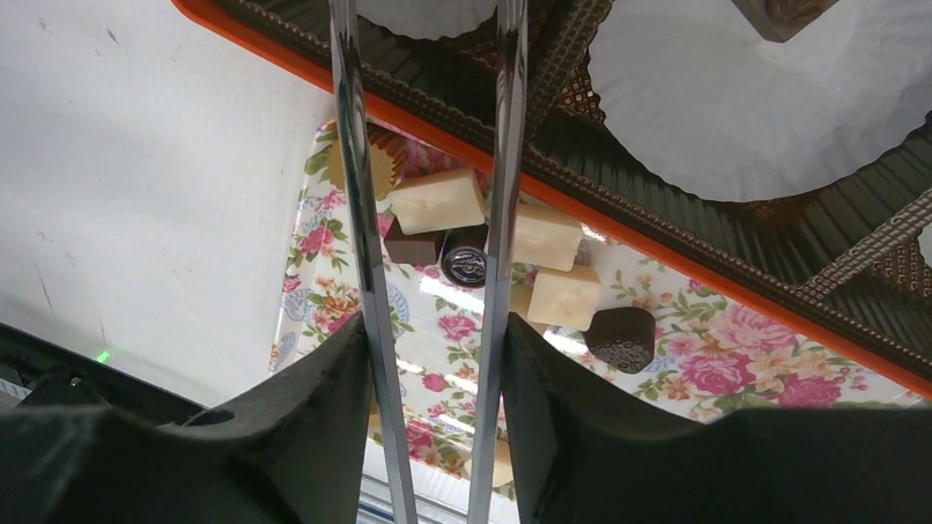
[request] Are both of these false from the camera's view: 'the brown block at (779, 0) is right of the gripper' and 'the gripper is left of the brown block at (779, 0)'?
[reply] no
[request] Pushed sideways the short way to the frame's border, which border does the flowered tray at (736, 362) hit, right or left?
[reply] right
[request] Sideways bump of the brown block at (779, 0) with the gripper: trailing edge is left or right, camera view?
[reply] left
